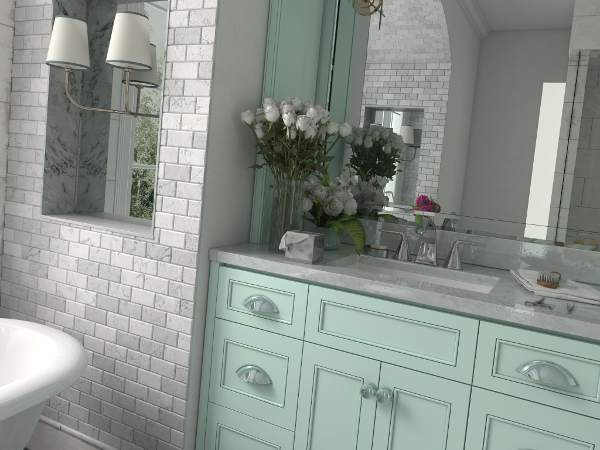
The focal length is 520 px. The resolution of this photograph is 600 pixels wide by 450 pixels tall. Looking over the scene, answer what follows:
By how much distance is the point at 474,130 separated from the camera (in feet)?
7.57

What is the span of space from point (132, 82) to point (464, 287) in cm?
173

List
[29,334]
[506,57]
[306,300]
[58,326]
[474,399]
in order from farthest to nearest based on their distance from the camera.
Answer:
[58,326] → [506,57] → [29,334] → [306,300] → [474,399]

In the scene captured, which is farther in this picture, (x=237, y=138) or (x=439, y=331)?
(x=237, y=138)

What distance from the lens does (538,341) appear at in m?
1.55

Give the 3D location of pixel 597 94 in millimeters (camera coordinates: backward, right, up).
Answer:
(-2085, 1197, 436)

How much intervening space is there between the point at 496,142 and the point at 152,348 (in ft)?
5.61

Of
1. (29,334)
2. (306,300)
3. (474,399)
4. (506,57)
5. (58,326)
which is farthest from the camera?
(58,326)

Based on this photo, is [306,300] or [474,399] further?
[306,300]

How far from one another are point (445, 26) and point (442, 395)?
1587mm

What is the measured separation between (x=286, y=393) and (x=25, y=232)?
1505 millimetres

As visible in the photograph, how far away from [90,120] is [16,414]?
1425 mm

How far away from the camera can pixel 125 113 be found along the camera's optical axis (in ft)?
7.88

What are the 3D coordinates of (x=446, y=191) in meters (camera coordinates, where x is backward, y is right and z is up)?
(-2.37, 0.67, 0.05)

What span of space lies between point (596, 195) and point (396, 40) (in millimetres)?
1106

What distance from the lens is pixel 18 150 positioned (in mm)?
2519

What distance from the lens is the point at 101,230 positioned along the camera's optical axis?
227 cm

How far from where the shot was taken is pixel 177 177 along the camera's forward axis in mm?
2068

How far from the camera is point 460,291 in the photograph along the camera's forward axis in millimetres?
1733

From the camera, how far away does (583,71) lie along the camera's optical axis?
2106 millimetres

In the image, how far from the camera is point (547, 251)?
2170 mm

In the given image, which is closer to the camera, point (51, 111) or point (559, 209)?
point (559, 209)

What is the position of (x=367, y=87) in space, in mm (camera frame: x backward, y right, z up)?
(-2530, 330, 563)
